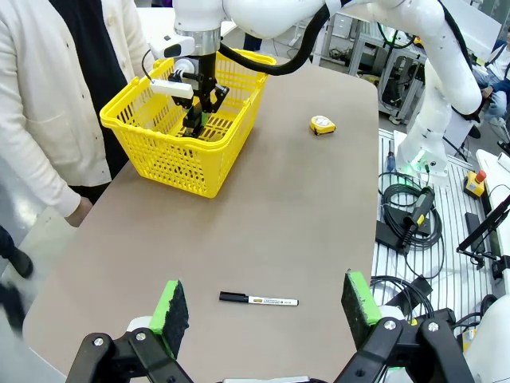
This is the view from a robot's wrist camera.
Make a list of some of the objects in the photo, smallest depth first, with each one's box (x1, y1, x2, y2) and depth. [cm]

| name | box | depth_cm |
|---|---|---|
| yellow plastic basket | [100, 53, 268, 198] | 61.0 |
| yellow tape measure | [310, 116, 336, 135] | 75.9 |

